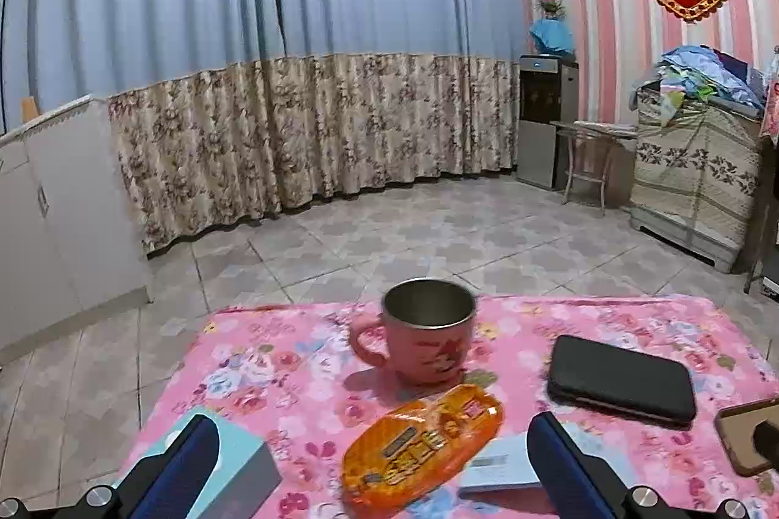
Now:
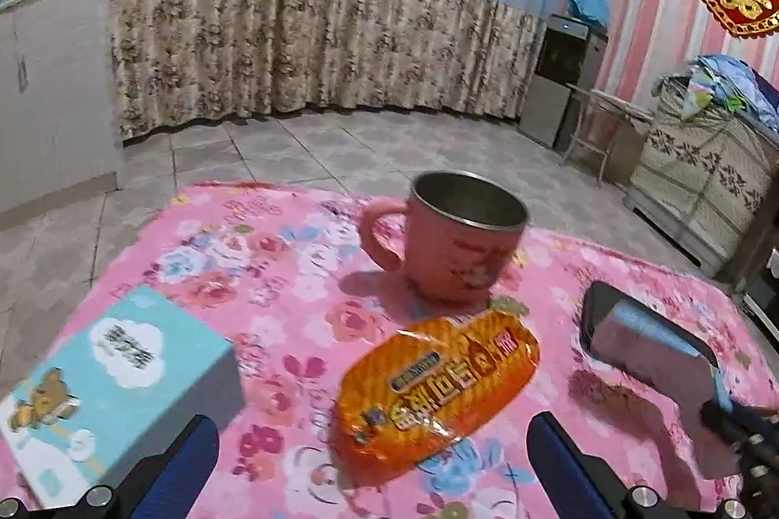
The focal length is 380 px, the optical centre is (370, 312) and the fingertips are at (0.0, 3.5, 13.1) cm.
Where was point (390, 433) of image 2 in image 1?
[382, 488]
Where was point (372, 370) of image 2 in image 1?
[367, 446]
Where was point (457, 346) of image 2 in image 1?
[430, 419]
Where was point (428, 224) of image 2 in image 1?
[397, 331]
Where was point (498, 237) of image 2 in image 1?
[450, 332]
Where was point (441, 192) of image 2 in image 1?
[402, 305]
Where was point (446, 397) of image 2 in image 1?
[424, 457]
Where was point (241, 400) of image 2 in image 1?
[278, 477]
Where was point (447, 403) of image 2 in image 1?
[425, 461]
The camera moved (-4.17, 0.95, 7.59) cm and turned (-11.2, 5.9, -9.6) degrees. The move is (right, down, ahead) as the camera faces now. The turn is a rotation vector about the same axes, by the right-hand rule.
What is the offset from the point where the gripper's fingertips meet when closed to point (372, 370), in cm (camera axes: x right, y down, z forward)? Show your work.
Match in image 1: (367, 446)
Lens distortion: small
Corrected for the turn = (367, 446) rotated by (11.2, -5.9, 9.6) degrees = (313, 363)
Disparity in x = 313 - 372 = -59 px
Pixels from centre = 313 - 370 = -57 px
Depth = (focal length * move right - pixels from centre * move ahead) / disparity = (380 * (-4.17) - (-57) * 7.59) / (-59) = (-1584.6 - (-432.63)) / (-59) = -1151.97 / (-59) = 19.5 cm
Right of the camera = (x - centre x) * depth / focal length = (372 - 370) * 19.5 / 380 = 0.1 cm
Down from the camera = (y - centre y) * depth / focal length = (370 - 312) * 19.5 / 380 = 3.0 cm
Offset = (right, down, depth) - fingertips = (0.1, 3.0, 19.5) - (0.0, 3.5, 13.1) = (0.1, -0.5, 6.4) cm
If I closed now, would that point be between the fingertips? no
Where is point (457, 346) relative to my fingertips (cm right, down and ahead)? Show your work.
Match in image 1: (430, 419)
Lens distortion: small
Corrected for the turn = (430, 419) rotated by (11.2, -5.9, 9.6) degrees = (377, 347)
Disparity in x = 377 - 457 = -80 px
Pixels from centre = 377 - 370 = 7 px
Depth = (focal length * move right - pixels from centre * move ahead) / disparity = (380 * (-4.17) - 7 * 7.59) / (-80) = (-1584.6 - 53.13) / (-80) = -1637.73 / (-80) = 20.5 cm
Right of the camera ≈ 4.8 cm
Down from the camera ≈ 1.9 cm
Offset = (right, down, depth) - fingertips = (4.8, 1.9, 20.5) - (0.0, 3.5, 13.1) = (4.8, -1.6, 7.4) cm
If I closed now, would that point be between the fingertips? no
